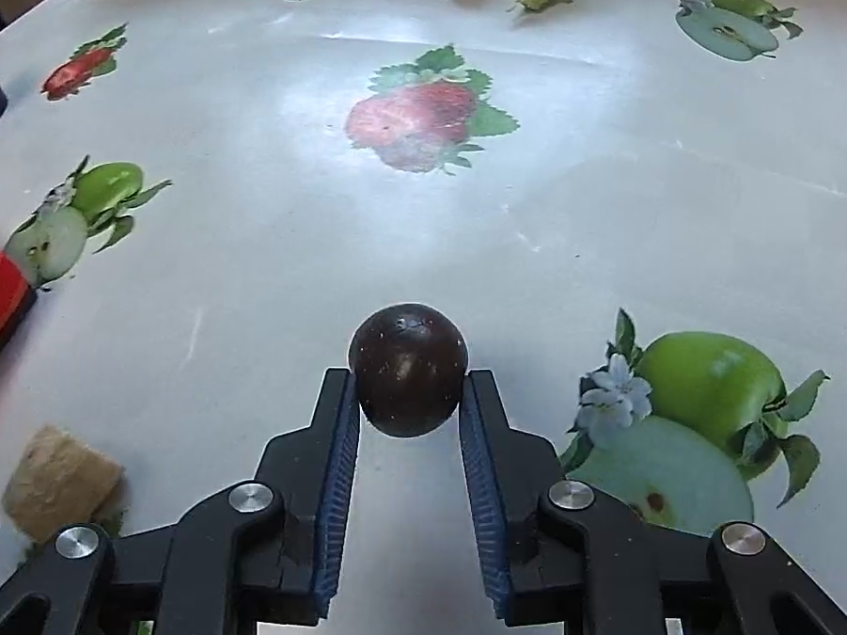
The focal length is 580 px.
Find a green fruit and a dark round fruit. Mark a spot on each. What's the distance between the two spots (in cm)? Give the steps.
Green fruit: at (710, 381), depth ≈ 15.2 cm
Dark round fruit: at (407, 356), depth ≈ 11.4 cm
Offset in the image plane ≈ 9.3 cm
Depth offset = 15.2 - 11.4 = 3.8 cm
Straight-line distance = √(offset in the image plane² + depth offset²) = √(9.3² + 3.8²) = 10.0 cm
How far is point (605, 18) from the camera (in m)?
0.29
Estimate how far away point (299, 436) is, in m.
0.10
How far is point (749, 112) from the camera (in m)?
0.22
